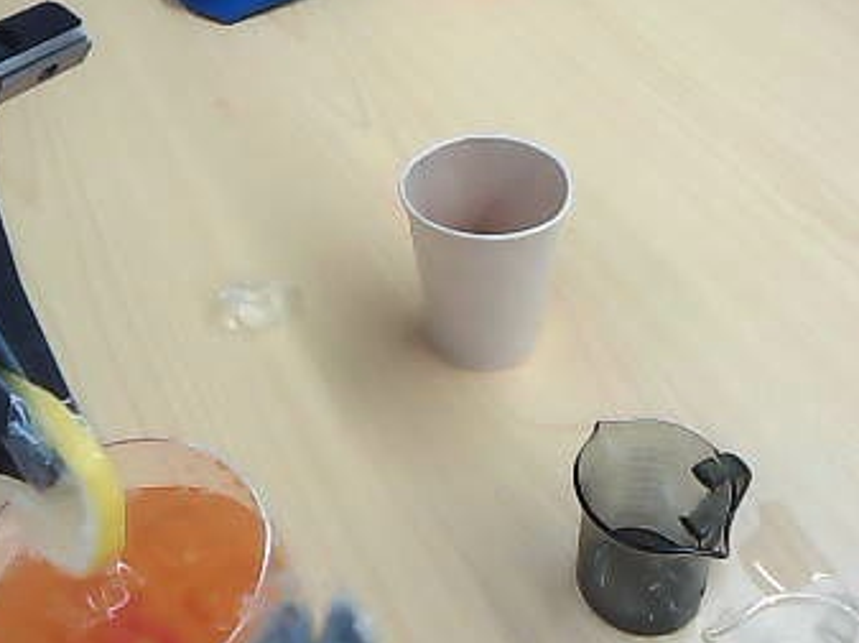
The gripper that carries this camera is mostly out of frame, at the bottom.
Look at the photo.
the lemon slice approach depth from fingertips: 10.6 cm
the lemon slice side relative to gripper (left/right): Left
